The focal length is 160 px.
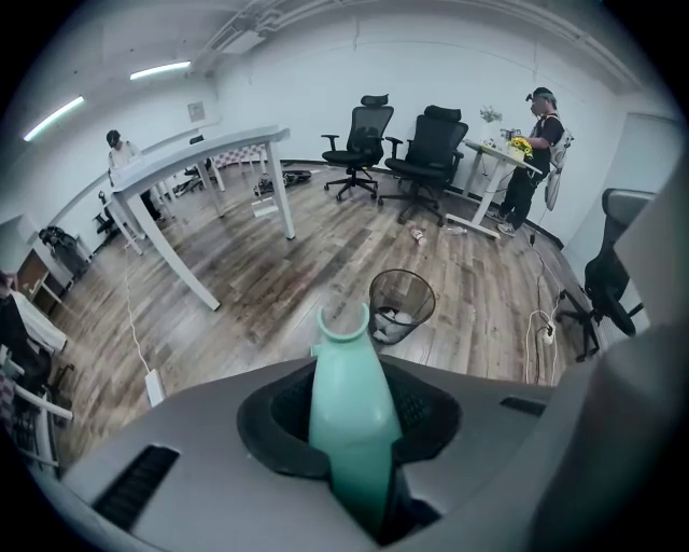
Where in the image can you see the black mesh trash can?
(402, 306)

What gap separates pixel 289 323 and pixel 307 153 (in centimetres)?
353.5

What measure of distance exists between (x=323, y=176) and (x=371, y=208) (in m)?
1.32

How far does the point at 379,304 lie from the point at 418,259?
0.47 m

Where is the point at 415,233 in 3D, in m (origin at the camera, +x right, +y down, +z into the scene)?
(0.535, -0.326, 1.172)

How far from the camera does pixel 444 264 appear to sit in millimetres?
1015

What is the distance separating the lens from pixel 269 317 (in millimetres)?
764

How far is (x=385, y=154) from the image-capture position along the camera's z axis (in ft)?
7.55

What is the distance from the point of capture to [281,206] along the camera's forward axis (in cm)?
98.0

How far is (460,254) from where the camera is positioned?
3.579 ft

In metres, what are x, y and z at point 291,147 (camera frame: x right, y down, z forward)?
(-1.177, -2.802, 2.901)

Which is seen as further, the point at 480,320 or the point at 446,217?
the point at 446,217

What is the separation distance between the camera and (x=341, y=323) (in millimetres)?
750

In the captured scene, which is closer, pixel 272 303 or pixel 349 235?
pixel 272 303

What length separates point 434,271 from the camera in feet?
3.20

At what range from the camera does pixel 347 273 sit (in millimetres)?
957

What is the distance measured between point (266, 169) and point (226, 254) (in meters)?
2.87

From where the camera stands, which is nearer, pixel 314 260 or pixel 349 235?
pixel 314 260
